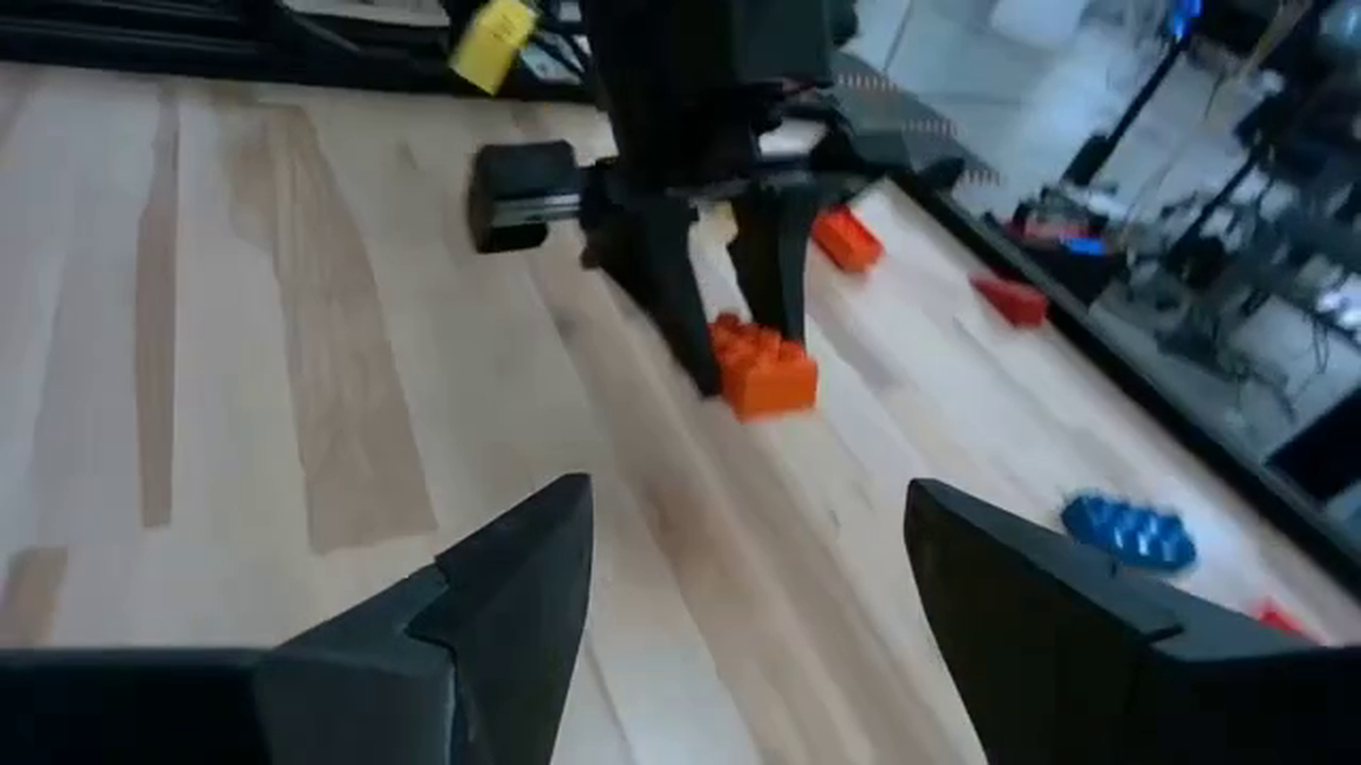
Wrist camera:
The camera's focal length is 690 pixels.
**Pulled directly away from the camera, would the red block located at (x=1017, y=300) lead the way ahead of the small square orange plastic brick located at (x=768, y=368)?**
yes

**To drop the red block located at (x=1017, y=300) out of the shot soonest, which way should the camera pan, left or right?**
left

**Reading the image from its right edge, does the red block located at (x=1017, y=300) come later than the small square orange plastic brick located at (x=768, y=368)?**
no

